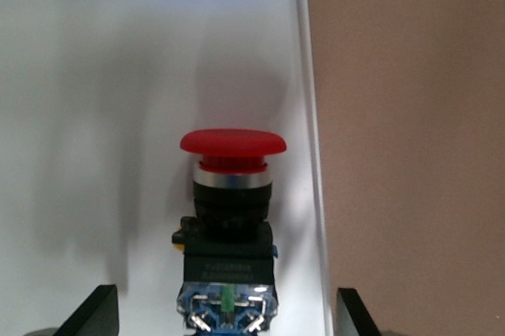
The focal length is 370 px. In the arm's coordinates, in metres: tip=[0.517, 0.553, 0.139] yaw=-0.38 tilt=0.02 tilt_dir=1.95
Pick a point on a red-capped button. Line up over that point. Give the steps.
Red-capped button: pixel (228, 228)
Where the gripper would land: (230, 297)
Offset right in the image ≈ 0.001 m
Offset up in the image ≈ 0.036 m
Image right, in the arm's axes = (cos(yaw), sin(yaw)) = (cos(-0.38), sin(-0.38)) = (0.929, -0.371)
Image up, in the arm's axes = (-sin(yaw), cos(yaw)) = (0.371, 0.929)
Move = offset right × image right + offset up × image up = 0.001 × (0.929, -0.371) + 0.036 × (0.371, 0.929) = (0.014, 0.033) m
Goal = tip + move = (0.517, 0.553) + (0.014, 0.033) = (0.531, 0.586) m
Distance to move = √(0.014² + 0.033²) = 0.036 m
Lined up already (within 0.02 m)? 0.036 ≥ 0.02, so no
